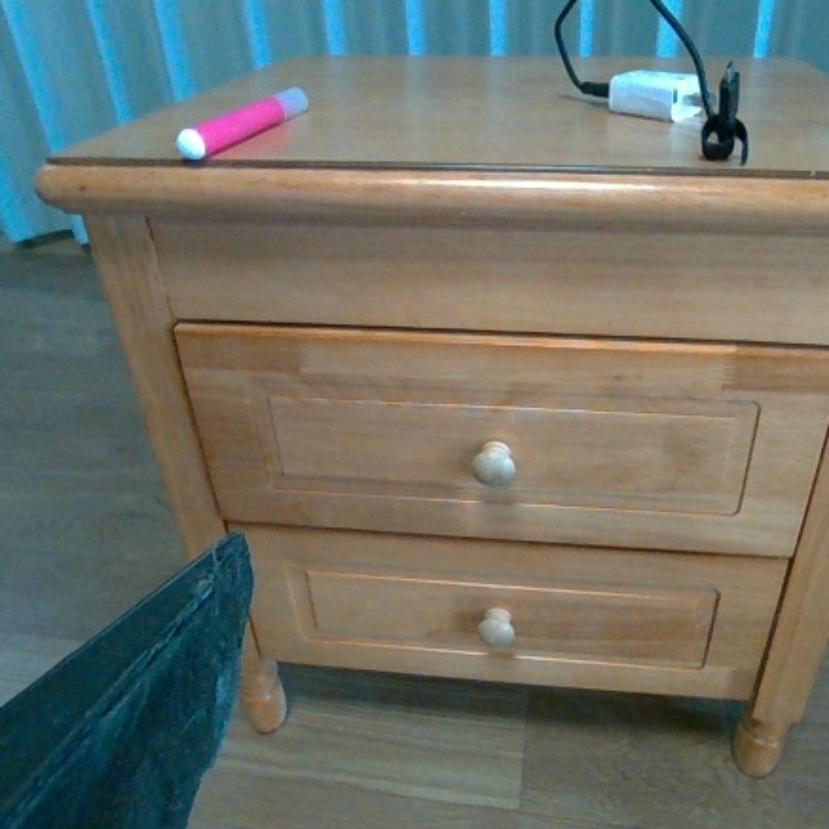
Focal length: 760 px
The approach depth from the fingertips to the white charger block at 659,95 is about 399 millimeters.
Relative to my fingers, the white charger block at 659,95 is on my right.
